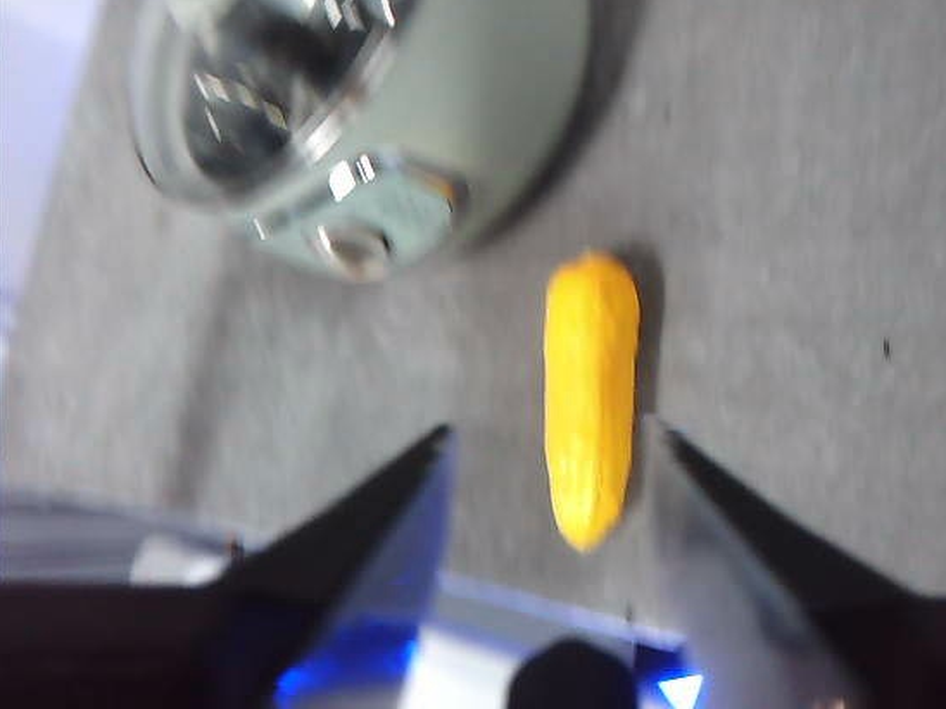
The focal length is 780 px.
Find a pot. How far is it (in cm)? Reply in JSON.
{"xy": [517, 73], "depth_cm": 37.3}
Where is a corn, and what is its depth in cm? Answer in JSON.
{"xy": [592, 401], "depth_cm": 35.6}
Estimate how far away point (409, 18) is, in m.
0.326
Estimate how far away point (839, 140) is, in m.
0.342
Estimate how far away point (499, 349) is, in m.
0.434
